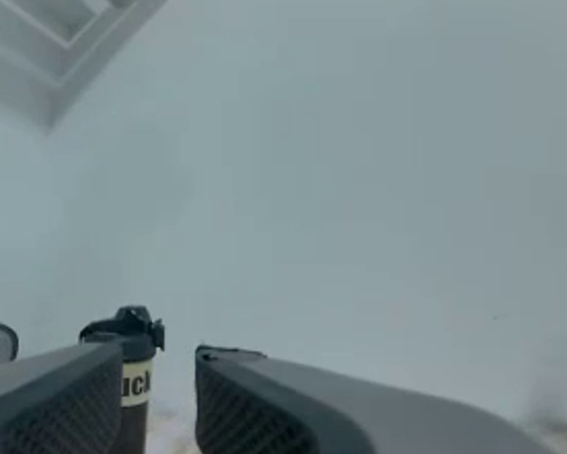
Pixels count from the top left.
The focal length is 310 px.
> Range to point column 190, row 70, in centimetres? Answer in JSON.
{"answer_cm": 66.0}
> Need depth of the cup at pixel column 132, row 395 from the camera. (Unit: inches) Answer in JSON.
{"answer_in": 11.8}
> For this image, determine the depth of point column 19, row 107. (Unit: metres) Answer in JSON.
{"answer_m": 0.605}
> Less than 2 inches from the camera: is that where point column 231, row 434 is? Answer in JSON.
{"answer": false}
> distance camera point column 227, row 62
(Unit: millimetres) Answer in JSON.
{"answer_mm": 647}
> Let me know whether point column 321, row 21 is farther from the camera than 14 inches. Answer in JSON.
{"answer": true}
